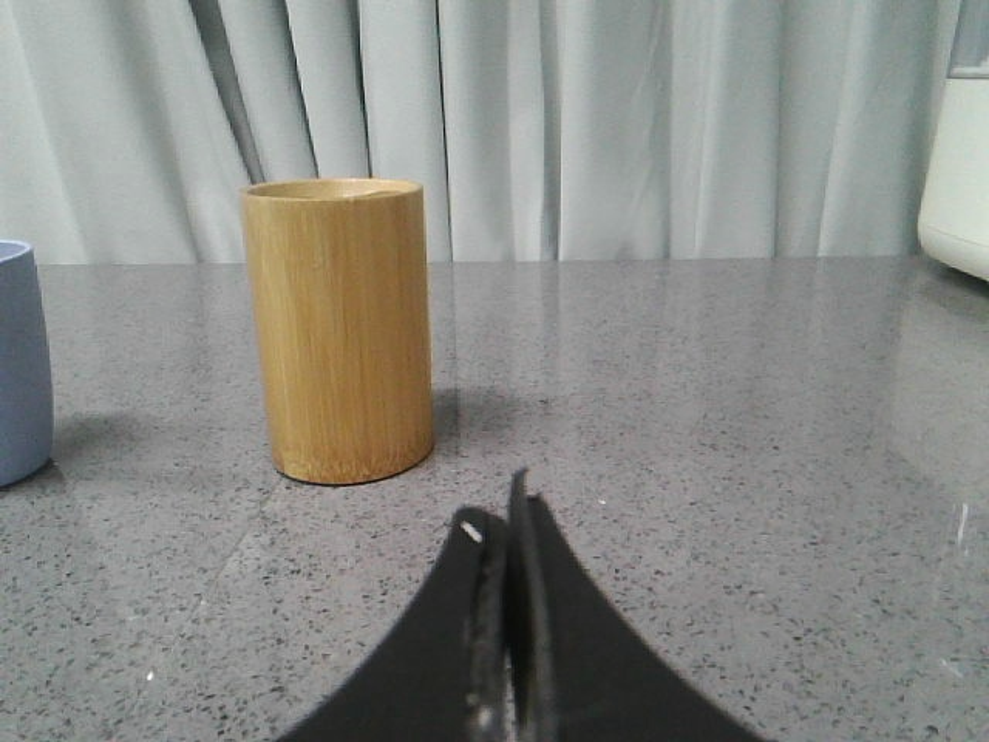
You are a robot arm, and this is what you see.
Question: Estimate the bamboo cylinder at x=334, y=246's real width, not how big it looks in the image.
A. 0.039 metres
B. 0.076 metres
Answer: B

